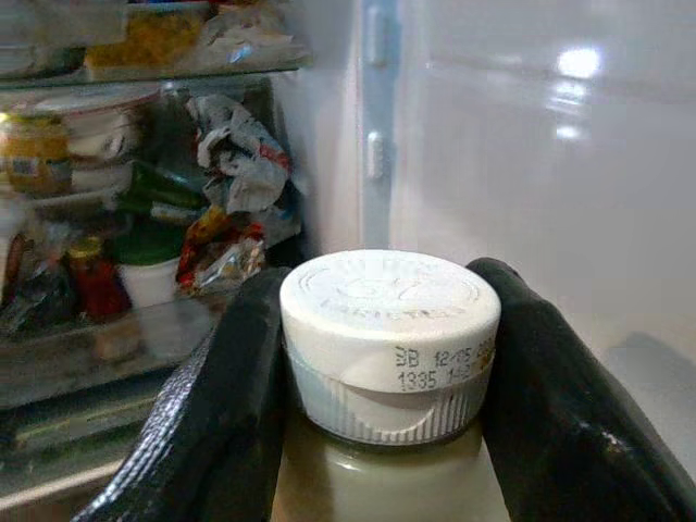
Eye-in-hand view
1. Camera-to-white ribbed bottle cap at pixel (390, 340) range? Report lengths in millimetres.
58
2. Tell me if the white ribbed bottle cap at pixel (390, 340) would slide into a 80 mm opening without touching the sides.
yes
